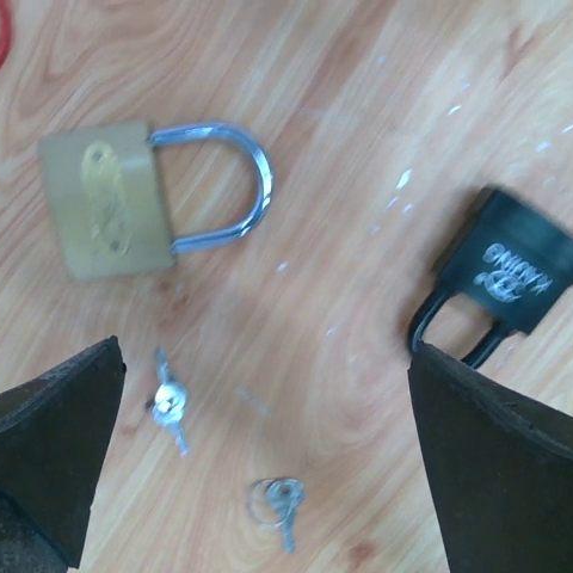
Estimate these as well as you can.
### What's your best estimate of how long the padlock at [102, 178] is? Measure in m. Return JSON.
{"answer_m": 0.101}

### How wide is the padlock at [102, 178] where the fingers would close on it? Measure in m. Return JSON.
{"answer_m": 0.060}

